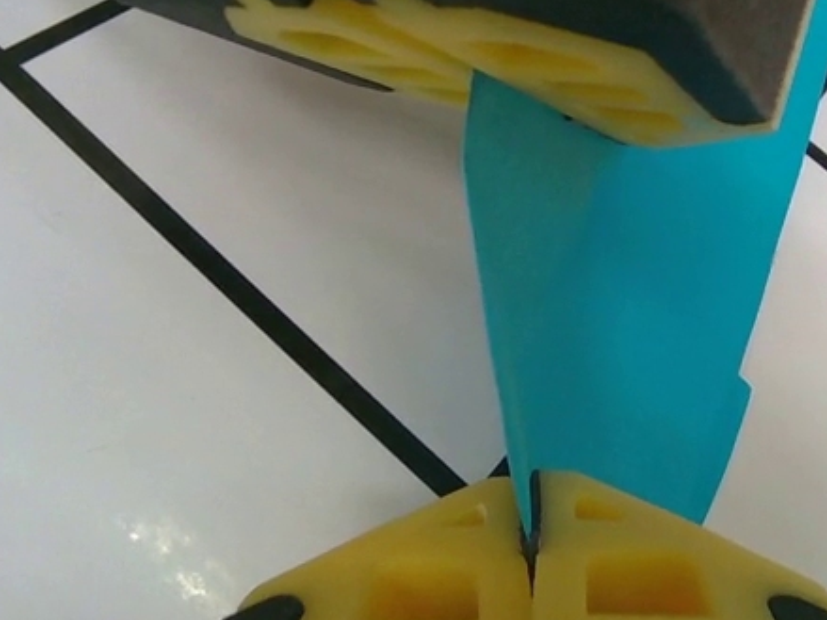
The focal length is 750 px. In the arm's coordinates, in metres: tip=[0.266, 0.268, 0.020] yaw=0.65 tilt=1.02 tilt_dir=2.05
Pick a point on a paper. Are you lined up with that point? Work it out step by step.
Paper: at (639, 294)
Spot straight below the gripper: (510, 535)
Offset right in the picture ~ 0.019 m
Offset up in the picture ~ 0.035 m
Picture right, in the arm's axes = (cos(yaw), sin(yaw)) = (cos(0.65), sin(0.65)) = (0.796, 0.605)
Picture up, in the arm's axes = (-sin(yaw), cos(yaw)) = (-0.605, 0.796)
Move = offset right * picture right + offset up * picture up = 0.019 * (0.796, 0.605) + 0.035 * (-0.605, 0.796) = (-0.006, 0.039) m
Goal = tip + move = (0.266, 0.268) + (-0.006, 0.039) = (0.260, 0.307) m
Distance to move = sqrt((-0.006)**2 + 0.039**2) = 0.039 m
Lined up (within 0.02 m)? 0.039 >= 0.02, so no
